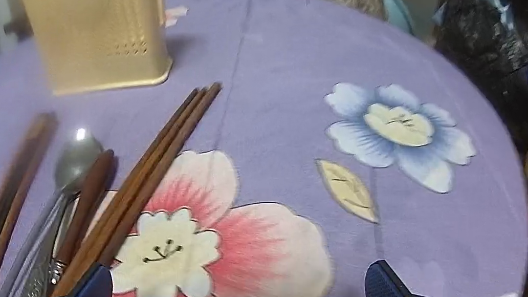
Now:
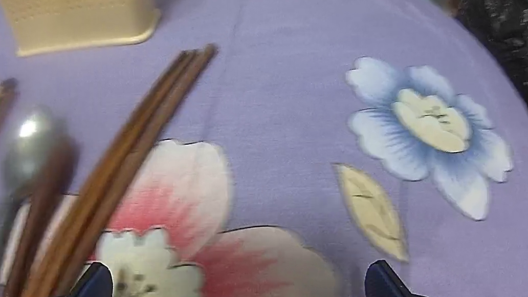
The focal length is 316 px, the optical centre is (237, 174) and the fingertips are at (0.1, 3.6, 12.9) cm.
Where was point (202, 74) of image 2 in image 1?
[211, 105]
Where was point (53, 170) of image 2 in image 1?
[98, 174]
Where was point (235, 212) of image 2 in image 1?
[241, 194]
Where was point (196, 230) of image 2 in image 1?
[212, 207]
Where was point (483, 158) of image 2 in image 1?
[446, 148]
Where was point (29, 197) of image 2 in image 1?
[78, 193]
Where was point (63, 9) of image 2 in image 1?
[95, 56]
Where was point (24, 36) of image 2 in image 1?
[59, 79]
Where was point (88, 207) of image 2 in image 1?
[128, 197]
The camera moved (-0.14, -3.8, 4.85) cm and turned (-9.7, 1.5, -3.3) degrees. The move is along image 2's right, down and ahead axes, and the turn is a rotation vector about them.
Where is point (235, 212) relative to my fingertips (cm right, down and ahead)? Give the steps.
Same point in image 1: (241, 194)
Lens distortion: small
Without the rotation = (241, 194) rotated by (9.7, -1.5, 3.3) degrees = (233, 140)
Parallax in y = 140 - 212 = -72 px
Pixels from centre = 140 - 174 = -34 px
Depth = (focal length · move down - pixels from centre · move ahead) / parallax = (316 · (-3.8) - (-34) · 4.85) / (-72) = (-1200.8 - (-164.9)) / (-72) = -1035.9 / (-72) = 14.4 cm
Right of the camera = (x - centre x) · depth / focal length = (235 - 237) · 14.4 / 316 = -0.1 cm
Down from the camera = (y - centre y) · depth / focal length = (212 - 174) · 14.4 / 316 = 1.7 cm
Offset = (right, down, depth) - fingertips = (-0.1, 1.7, 14.4) - (0.1, 3.6, 12.9) = (-0.2, -1.9, 1.5) cm
Is that point where the fingertips would close? no
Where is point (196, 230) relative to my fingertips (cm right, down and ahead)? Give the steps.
Same point in image 1: (212, 207)
Lens distortion: small
Without the rotation = (212, 207) rotated by (9.7, -1.5, 3.3) degrees = (203, 152)
Parallax in y = 152 - 230 = -78 px
Pixels from centre = 152 - 174 = -22 px
Depth = (focal length · move down - pixels from centre · move ahead) / parallax = (316 · (-3.8) - (-22) · 4.85) / (-78) = (-1200.8 - (-106.7)) / (-78) = -1094.1 / (-78) = 14.0 cm
Right of the camera = (x - centre x) · depth / focal length = (196 - 237) · 14.0 / 316 = -1.8 cm
Down from the camera = (y - centre y) · depth / focal length = (230 - 174) · 14.0 / 316 = 2.5 cm
Offset = (right, down, depth) - fingertips = (-1.8, 2.5, 14.0) - (0.1, 3.6, 12.9) = (-1.9, -1.1, 1.1) cm
Is that point where the fingertips would close? maybe
